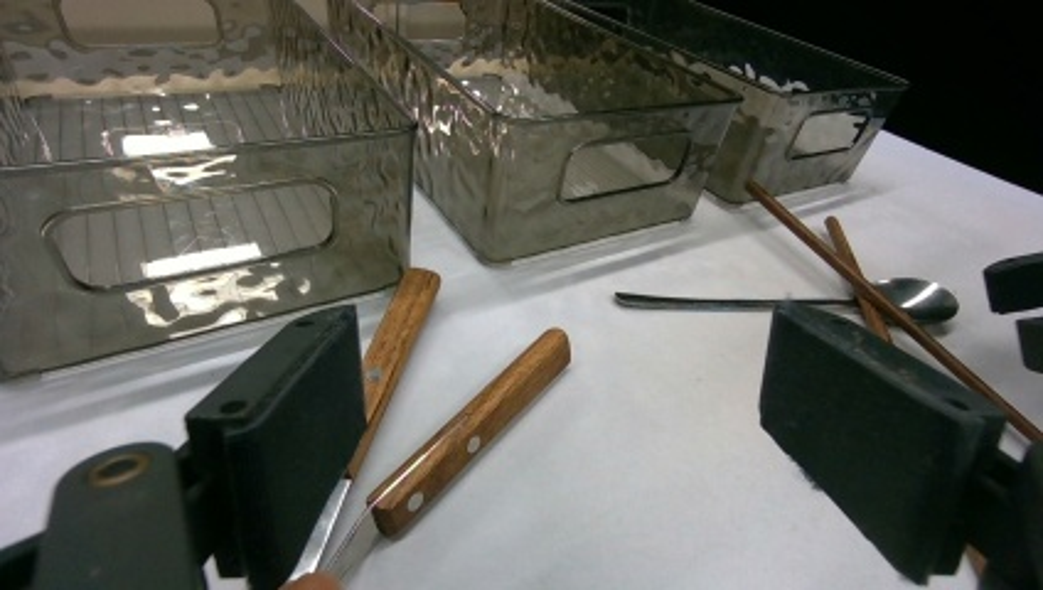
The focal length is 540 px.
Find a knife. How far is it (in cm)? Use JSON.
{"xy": [412, 487], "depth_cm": 15.8}
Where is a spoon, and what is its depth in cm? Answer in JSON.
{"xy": [926, 301], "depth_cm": 27.1}
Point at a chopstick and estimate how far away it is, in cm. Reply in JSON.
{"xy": [867, 291], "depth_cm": 27.1}
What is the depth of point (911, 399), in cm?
6.5
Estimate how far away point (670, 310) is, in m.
0.26
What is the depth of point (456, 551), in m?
0.16
